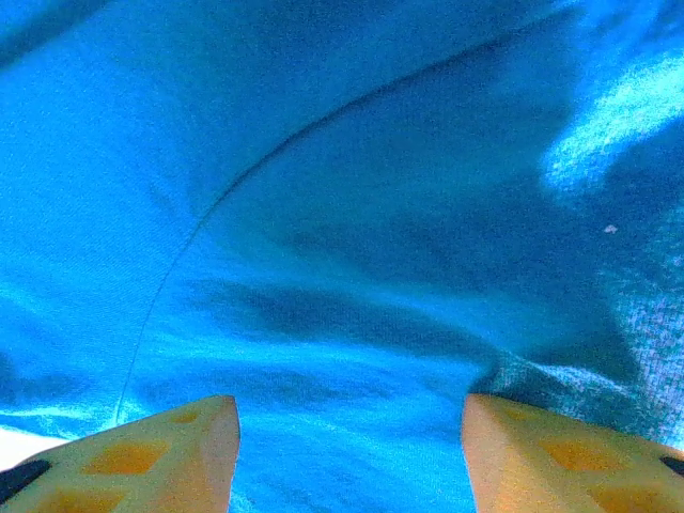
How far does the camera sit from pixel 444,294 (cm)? 7.8
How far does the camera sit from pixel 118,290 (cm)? 12.4
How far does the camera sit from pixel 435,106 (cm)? 6.0
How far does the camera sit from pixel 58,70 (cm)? 8.1
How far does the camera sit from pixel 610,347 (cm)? 7.0
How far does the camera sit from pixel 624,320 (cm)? 6.6
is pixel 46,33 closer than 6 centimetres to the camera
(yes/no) no
